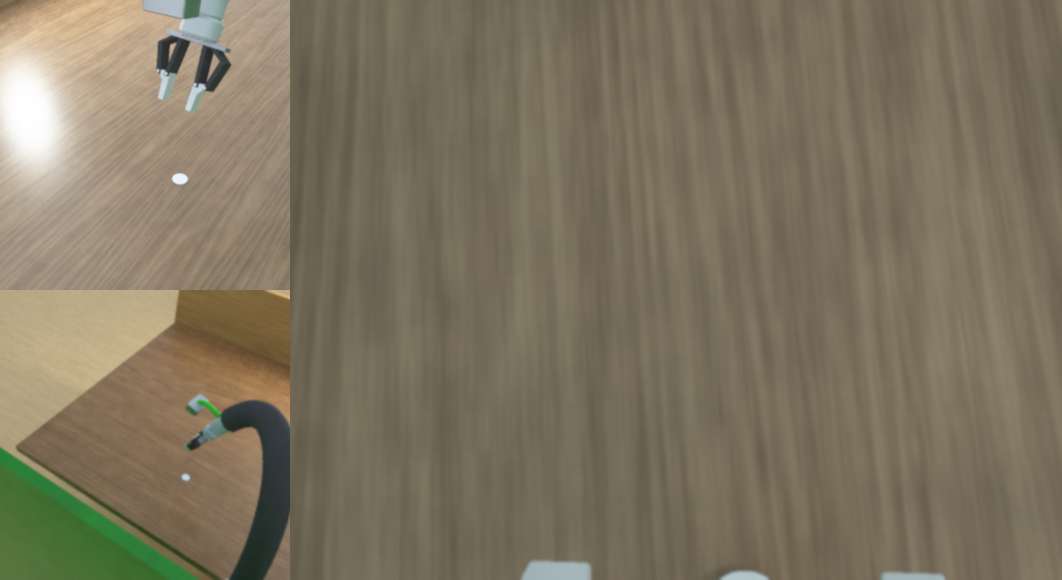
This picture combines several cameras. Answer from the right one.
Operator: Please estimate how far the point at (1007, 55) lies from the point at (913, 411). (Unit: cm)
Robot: Around 13.2 cm
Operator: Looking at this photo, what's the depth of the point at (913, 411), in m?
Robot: Around 0.287 m
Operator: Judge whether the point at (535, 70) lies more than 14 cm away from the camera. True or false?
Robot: True
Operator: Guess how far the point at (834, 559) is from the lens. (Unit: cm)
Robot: Around 27.9 cm
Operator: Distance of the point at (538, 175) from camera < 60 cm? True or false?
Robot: True
